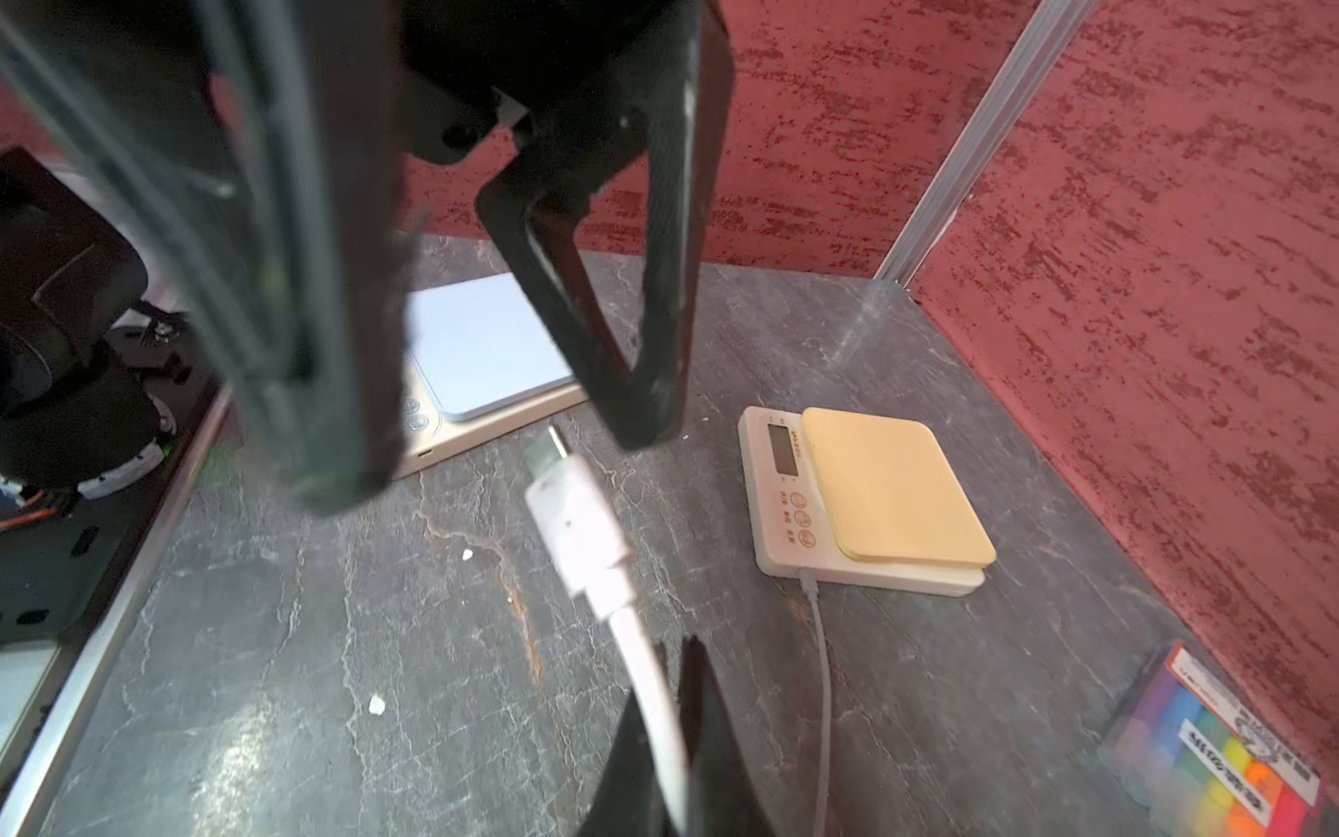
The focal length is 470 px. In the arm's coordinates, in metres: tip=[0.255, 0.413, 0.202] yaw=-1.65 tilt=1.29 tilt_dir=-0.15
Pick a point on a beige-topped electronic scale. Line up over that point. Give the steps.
Beige-topped electronic scale: pixel (862, 513)
Where the gripper would land: (571, 827)
Error right in the image ≈ 0.181 m
Error up in the image ≈ 0.165 m
Image right, in the arm's axes = (cos(yaw), sin(yaw)) = (cos(-1.65), sin(-1.65)) = (-0.079, -0.997)
Image up, in the arm's axes = (-sin(yaw), cos(yaw)) = (0.997, -0.079)
Move = error right * image right + error up * image up = 0.181 * (-0.079, -0.997) + 0.165 * (0.997, -0.079) = (0.150, -0.193) m
New position = tip + move = (0.255, 0.413) + (0.150, -0.193) = (0.405, 0.220) m
Length of the move = sqrt(0.150^2 + (-0.193)^2) = 0.244 m
Lined up before moving (within 0.02 m)? 0.244 >= 0.02, so no
